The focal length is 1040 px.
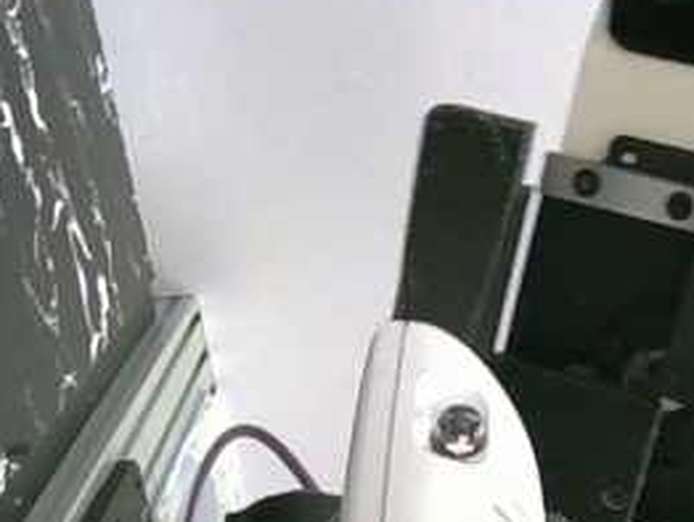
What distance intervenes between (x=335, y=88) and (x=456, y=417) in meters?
0.619

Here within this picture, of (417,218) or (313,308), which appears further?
(313,308)

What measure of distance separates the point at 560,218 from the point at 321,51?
493 mm

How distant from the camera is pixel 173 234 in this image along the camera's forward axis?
0.748m

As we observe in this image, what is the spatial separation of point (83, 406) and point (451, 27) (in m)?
0.333

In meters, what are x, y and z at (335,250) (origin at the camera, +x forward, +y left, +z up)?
(0.746, 0.007, 0.006)

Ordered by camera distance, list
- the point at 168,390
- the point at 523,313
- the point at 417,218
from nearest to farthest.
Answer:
the point at 417,218 < the point at 523,313 < the point at 168,390

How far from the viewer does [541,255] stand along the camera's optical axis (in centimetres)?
22.6

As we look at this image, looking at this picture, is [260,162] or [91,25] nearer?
[91,25]

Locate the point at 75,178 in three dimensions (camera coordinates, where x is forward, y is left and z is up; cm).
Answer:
(57.4, 14.2, 4.1)

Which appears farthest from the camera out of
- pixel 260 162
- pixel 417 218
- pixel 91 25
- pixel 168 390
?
pixel 260 162

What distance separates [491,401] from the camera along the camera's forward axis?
4.02 inches

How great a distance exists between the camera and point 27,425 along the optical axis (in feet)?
1.572

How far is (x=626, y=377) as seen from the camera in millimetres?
222

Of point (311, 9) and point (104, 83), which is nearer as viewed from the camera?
point (104, 83)

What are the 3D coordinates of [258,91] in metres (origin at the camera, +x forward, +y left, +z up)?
(0.710, 0.056, 0.109)

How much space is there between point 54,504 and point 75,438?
0.185 ft

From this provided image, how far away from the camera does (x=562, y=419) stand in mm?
217

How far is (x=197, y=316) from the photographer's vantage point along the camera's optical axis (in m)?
0.765

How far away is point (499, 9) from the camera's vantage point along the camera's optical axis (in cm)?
68.1

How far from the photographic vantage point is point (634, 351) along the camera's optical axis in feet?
0.731

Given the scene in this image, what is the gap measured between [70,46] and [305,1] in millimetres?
164

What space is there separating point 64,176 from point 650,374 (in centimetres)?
40.8
